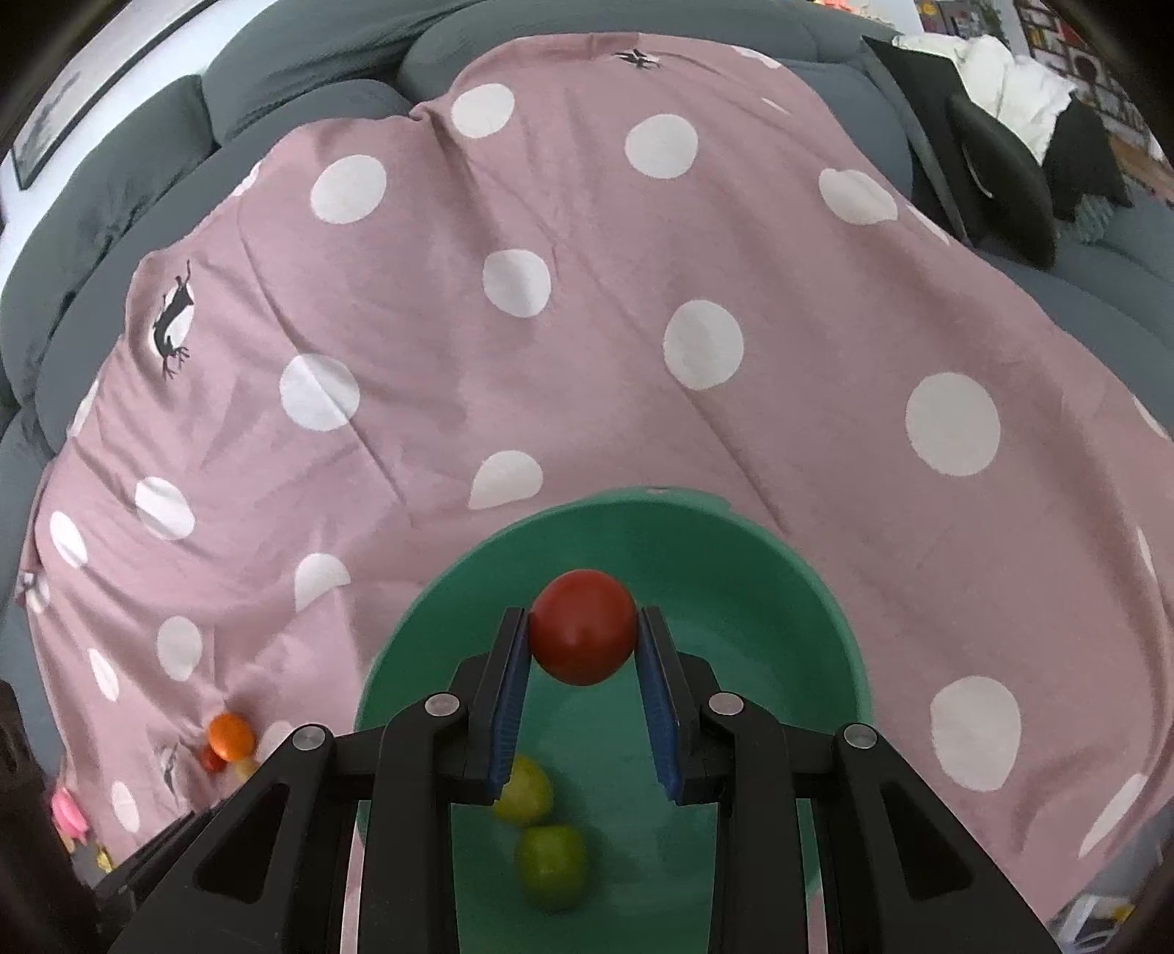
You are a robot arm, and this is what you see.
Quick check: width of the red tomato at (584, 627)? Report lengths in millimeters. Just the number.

28

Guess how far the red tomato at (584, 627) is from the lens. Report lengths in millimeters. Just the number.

107

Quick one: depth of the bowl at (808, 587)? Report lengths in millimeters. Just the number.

144

